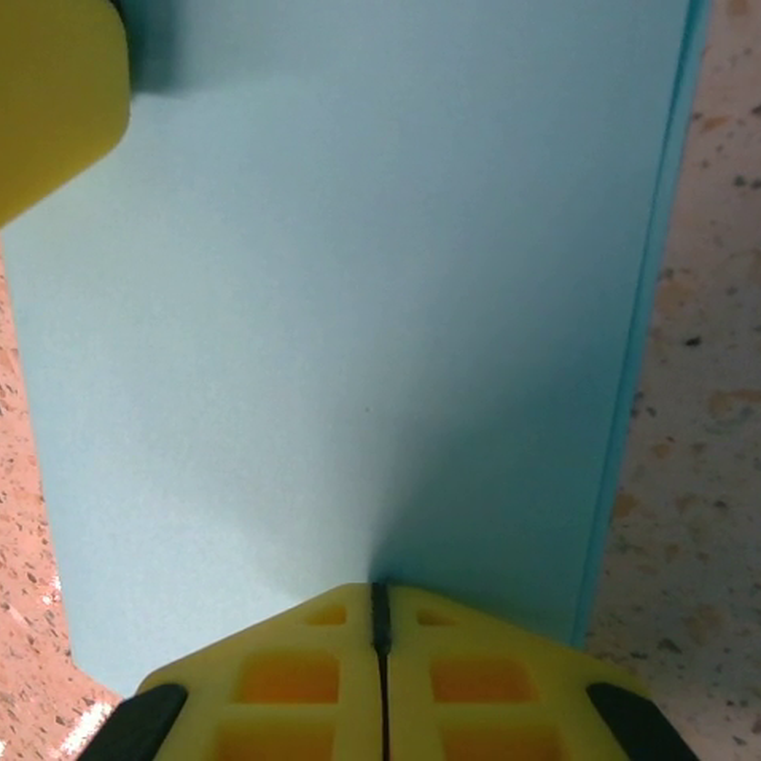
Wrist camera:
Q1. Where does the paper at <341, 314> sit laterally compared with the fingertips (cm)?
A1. My estimate is 0.6 cm left.

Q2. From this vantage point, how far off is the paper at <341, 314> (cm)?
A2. 7.9 cm from the camera.

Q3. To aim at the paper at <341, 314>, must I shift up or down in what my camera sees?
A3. Direction: up.

